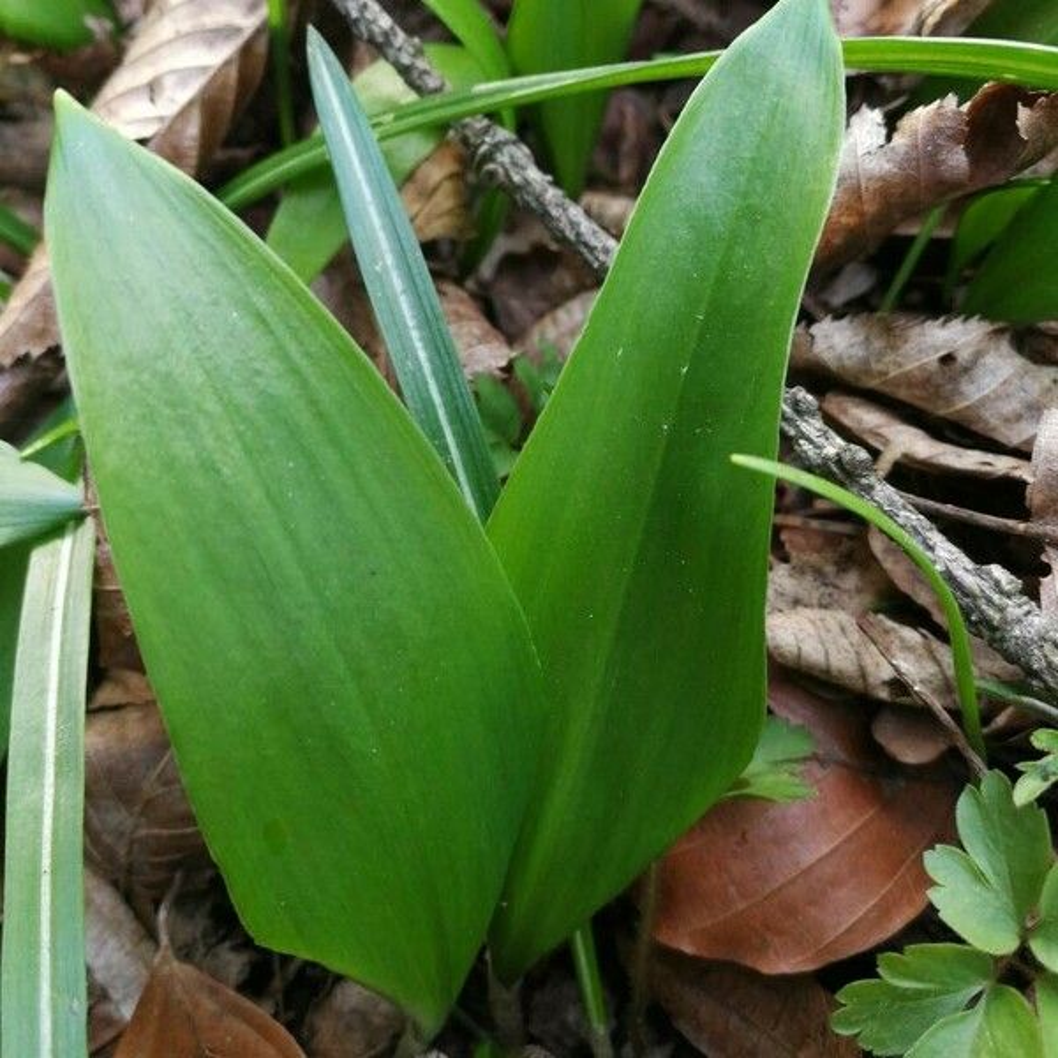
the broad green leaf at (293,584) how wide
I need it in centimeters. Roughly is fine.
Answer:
5cm.
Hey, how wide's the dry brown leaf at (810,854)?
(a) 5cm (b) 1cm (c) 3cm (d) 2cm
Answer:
(a)
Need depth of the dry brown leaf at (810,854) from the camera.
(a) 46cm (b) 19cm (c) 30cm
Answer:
(c)
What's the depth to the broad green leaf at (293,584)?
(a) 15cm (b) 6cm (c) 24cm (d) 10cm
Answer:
(c)
